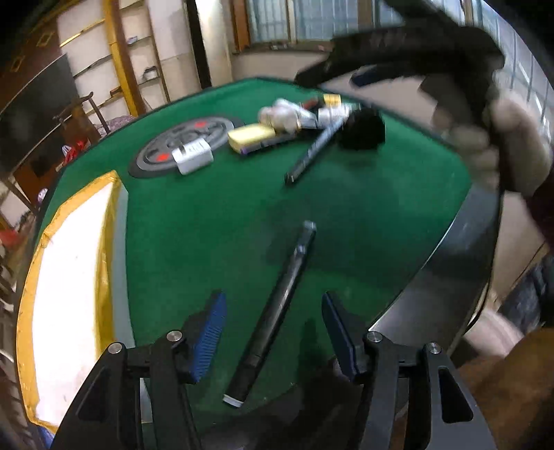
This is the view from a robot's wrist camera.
Between the point at 339,82 and the point at 447,223, the nearer to the camera turns out to be the point at 447,223.
Seen from the camera, the point at 306,76 lies at a depth of 11.8 centimetres.
Out of the point at 408,184 and the point at 170,248, closest to the camera is the point at 170,248.
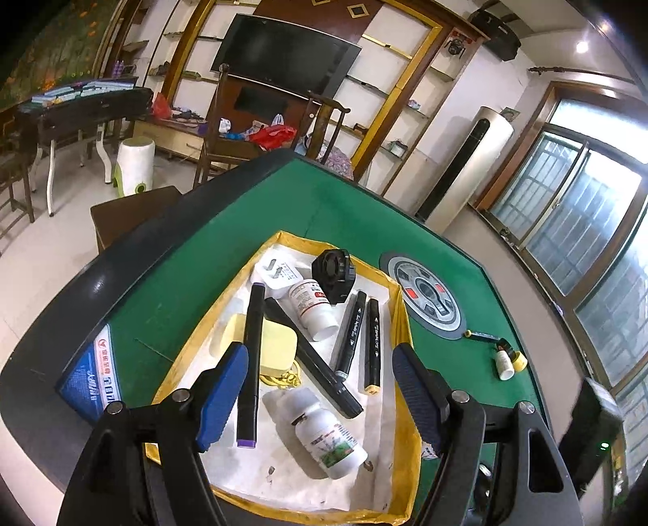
Between the point at 116,192 and the point at 381,401, the nearer to the camera turns out to be the point at 381,401.
Seen from the camera, the point at 302,313 lies at a depth of 24.3 centimetres.
Out of the point at 454,196 and the point at 405,179, closest to the camera is the point at 454,196.
